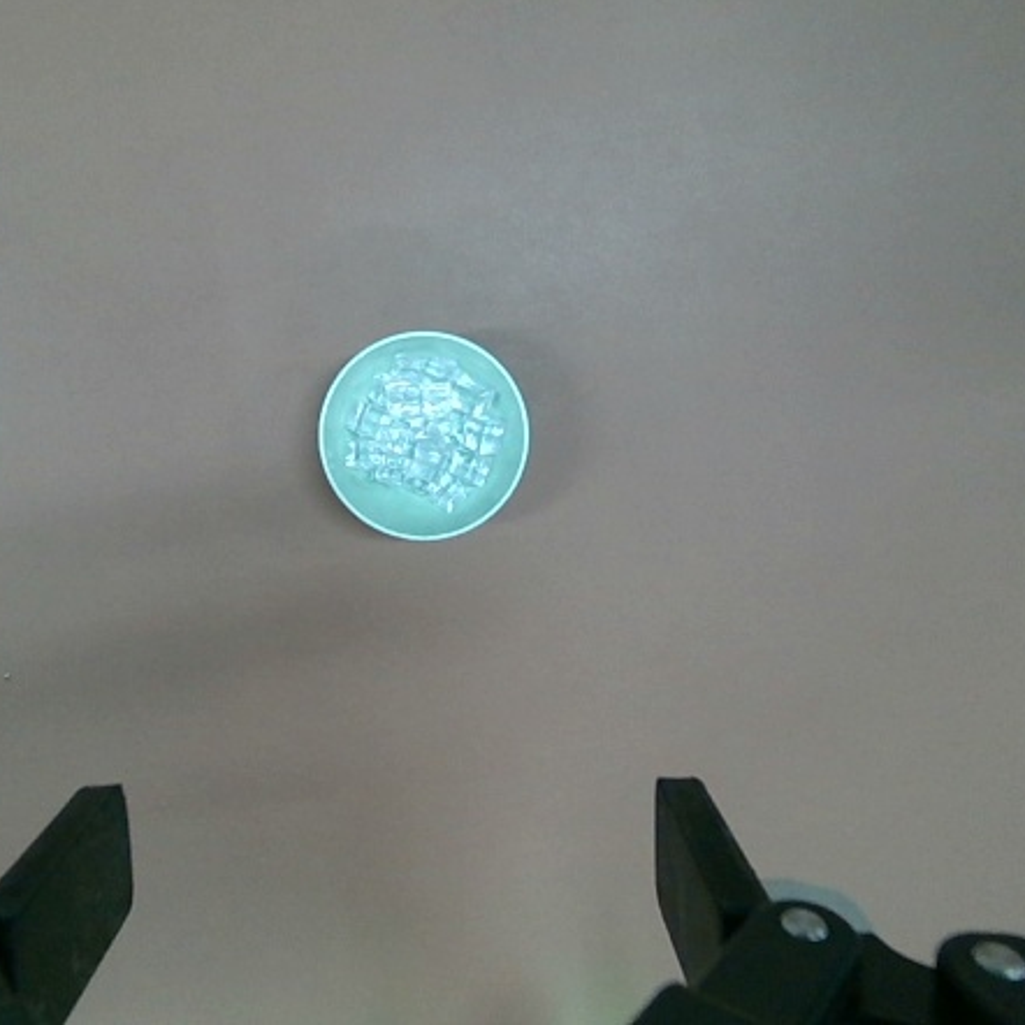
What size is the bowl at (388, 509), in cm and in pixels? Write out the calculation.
Real size ≈ 13.5 cm
Edge pixels: (318, 435), (527, 435)
Size in the image = 527 - 318 = 209 px
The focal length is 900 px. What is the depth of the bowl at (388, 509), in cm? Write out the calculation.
Distance = focal length × real size / size in the image = 900 × 13.5 / 209 = 58.1 cm
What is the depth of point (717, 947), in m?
0.11
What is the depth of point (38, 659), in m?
0.64
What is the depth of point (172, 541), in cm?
63.0
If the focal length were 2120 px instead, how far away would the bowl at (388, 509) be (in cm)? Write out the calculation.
Distance = focal length × real size / size in the image = 2120 × 13.5 / 209 = 136.9 cm
